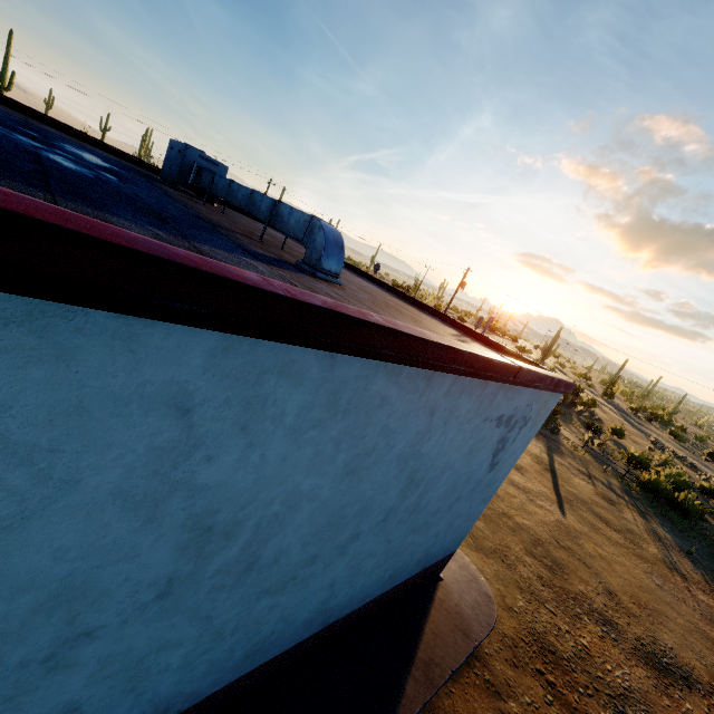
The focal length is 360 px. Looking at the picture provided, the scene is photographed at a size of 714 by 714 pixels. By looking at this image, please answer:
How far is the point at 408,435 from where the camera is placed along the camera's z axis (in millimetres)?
3600

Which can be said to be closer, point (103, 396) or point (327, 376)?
point (103, 396)

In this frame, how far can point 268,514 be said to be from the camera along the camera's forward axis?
2.77m

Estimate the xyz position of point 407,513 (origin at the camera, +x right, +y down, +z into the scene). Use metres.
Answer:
(0.67, 2.06, 4.70)

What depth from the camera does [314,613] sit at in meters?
4.38

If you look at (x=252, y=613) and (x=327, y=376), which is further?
(x=252, y=613)

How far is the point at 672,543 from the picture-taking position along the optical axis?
16.7 metres

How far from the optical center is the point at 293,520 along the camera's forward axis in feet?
9.98

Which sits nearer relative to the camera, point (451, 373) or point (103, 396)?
point (103, 396)

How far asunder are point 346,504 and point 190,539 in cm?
153

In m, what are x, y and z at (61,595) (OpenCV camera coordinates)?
(-1.61, 1.30, 1.95)

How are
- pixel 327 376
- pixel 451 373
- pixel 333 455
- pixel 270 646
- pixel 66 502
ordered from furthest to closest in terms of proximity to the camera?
pixel 270 646 → pixel 451 373 → pixel 333 455 → pixel 327 376 → pixel 66 502

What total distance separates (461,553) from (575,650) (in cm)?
281

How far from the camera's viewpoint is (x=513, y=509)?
41.0ft

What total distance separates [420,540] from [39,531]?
5.13 metres

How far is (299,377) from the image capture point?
7.39 ft

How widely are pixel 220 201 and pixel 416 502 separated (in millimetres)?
10965

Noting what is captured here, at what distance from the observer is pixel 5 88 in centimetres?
4331

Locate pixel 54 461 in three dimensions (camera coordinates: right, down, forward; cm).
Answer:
(-134, 46, 157)

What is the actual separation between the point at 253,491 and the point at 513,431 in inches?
187

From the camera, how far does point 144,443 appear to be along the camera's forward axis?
1806 mm

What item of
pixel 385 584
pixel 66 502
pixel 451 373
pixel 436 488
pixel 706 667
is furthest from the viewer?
pixel 706 667

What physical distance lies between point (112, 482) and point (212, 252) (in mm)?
1851
